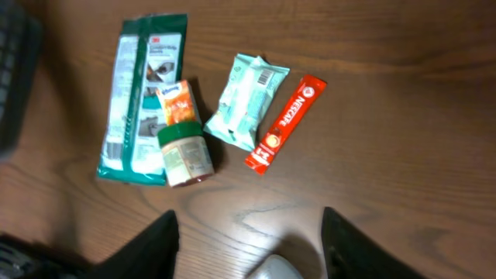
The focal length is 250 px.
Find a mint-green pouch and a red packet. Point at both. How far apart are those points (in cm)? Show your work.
Mint-green pouch: at (256, 77), depth ≈ 35.8 cm
Red packet: at (312, 85), depth ≈ 34.8 cm
Offset across the image ≈ 7.9 cm
Depth offset = 35.8 - 34.8 = 1.0 cm
Straight-line distance = √(offset across the image² + depth offset²) = √(7.9² + 1.0²) = 8.0 cm
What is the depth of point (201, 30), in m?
0.422
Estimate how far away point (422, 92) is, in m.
0.309
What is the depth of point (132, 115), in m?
0.436
